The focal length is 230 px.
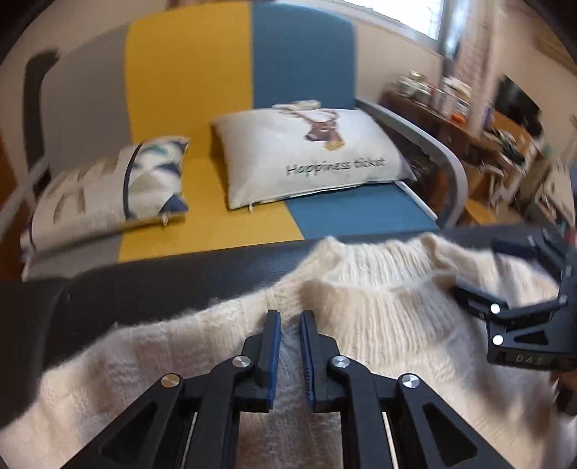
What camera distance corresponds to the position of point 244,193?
0.519 metres

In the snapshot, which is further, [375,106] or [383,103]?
[383,103]

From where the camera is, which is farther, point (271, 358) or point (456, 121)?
point (456, 121)

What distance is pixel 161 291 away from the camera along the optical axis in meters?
0.151

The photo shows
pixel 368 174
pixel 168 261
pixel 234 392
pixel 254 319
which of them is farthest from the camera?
pixel 368 174

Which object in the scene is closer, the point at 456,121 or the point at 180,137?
the point at 180,137

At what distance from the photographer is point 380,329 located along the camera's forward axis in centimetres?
11.0

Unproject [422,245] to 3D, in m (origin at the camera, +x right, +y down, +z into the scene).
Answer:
(0.111, 0.007, 0.167)

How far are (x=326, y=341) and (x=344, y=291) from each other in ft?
0.118

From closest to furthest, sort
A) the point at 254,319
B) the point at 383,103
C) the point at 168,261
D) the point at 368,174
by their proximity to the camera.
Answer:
the point at 254,319 < the point at 168,261 < the point at 368,174 < the point at 383,103

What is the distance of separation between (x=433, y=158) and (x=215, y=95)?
2.254 ft

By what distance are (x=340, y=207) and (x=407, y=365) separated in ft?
1.576

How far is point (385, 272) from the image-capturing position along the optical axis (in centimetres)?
14.5

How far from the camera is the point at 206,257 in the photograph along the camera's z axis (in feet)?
0.580

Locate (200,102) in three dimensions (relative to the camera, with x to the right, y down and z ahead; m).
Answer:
(-0.284, -0.435, 0.619)

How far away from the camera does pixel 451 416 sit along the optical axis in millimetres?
38

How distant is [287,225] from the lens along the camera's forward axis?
0.495 m

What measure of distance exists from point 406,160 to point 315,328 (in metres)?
0.714

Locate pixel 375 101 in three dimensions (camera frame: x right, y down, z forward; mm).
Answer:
(483, -763, 1069)

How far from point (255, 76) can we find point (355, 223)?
57.1 centimetres

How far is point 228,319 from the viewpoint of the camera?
0.112 m

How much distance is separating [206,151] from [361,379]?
2.614 feet

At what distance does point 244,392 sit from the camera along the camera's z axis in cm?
6.1
